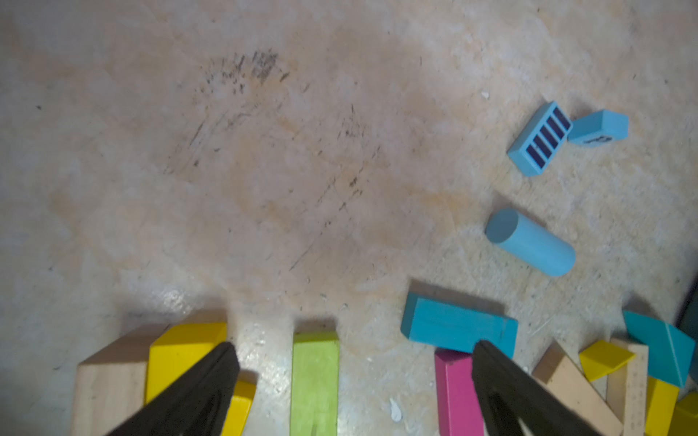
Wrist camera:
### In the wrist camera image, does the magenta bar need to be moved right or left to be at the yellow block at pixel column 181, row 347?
left

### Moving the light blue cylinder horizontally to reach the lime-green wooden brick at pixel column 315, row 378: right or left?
left

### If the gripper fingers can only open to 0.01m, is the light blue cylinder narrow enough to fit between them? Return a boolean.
false

